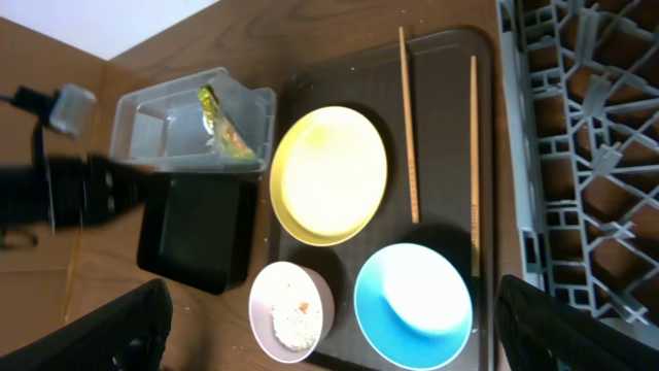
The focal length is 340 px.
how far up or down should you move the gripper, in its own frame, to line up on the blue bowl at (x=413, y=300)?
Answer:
down: 19.9 cm
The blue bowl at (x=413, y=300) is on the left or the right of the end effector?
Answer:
right
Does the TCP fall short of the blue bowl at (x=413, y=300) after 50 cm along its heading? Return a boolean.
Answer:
false
